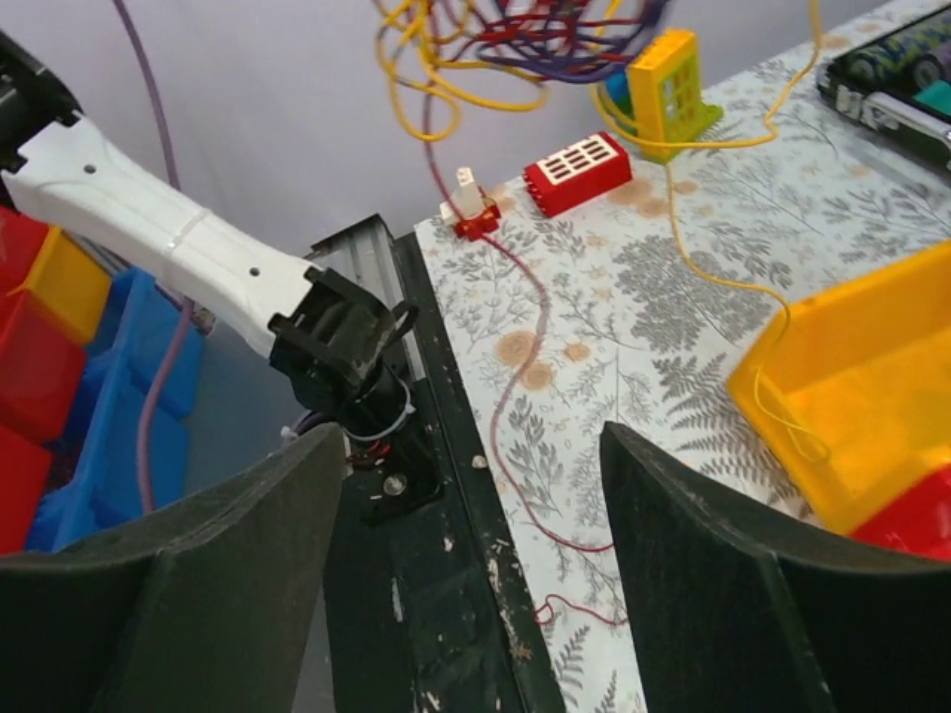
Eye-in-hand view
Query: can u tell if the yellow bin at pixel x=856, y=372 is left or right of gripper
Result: right
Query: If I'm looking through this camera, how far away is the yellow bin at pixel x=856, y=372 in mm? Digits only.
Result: 391
